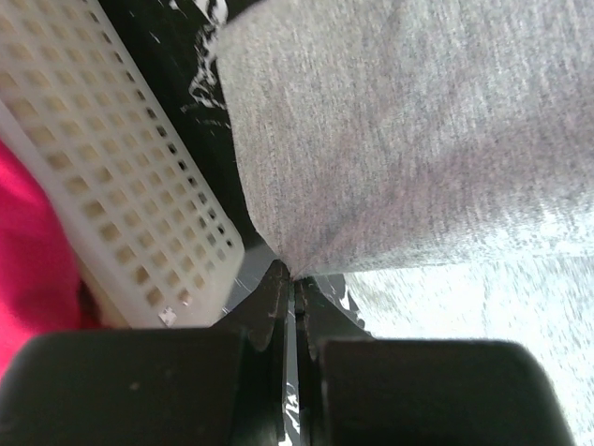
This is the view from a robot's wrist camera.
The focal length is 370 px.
Of the spot at pixel (52, 413) and the spot at pixel (92, 65), the one farther from the camera is the spot at pixel (92, 65).
The spot at pixel (91, 237) lies at a distance from the spot at pixel (111, 226) of about 0.012 meters.
Comparing how far the spot at pixel (91, 237) and the spot at pixel (380, 309) are from the camera, the nearer is the spot at pixel (91, 237).
The camera is separated from the spot at pixel (470, 171) by 0.138 meters.
The camera sees the spot at pixel (111, 226) at a depth of 0.142 meters.
The spot at pixel (265, 136) is at a depth of 0.177 meters.
The straight-line distance between the spot at pixel (265, 136) and the spot at pixel (52, 413) is 0.159 meters.
